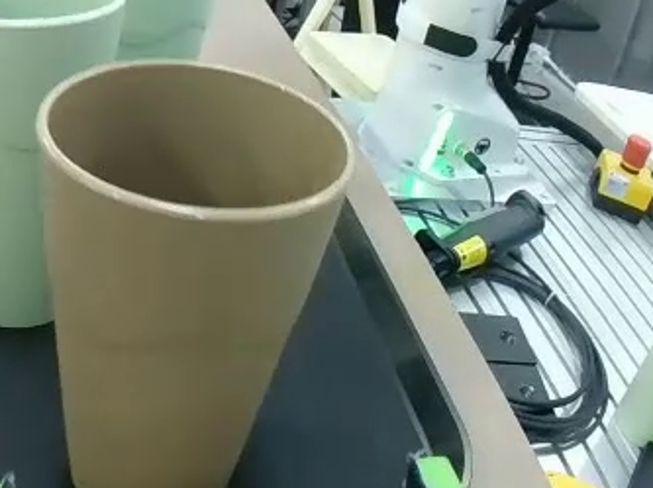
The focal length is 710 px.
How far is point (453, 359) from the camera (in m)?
0.364
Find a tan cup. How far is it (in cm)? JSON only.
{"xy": [183, 302], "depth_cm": 17.4}
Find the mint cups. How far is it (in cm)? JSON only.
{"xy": [12, 136], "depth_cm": 25.8}
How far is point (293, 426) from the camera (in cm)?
31.2
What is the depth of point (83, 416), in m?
0.224
